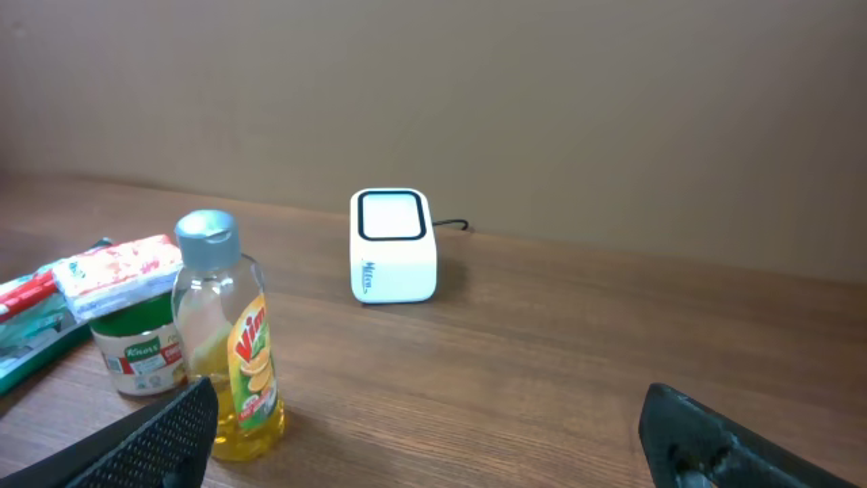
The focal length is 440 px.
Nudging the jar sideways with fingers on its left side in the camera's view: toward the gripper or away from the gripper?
toward the gripper

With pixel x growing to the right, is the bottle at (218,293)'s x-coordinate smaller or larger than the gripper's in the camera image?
smaller

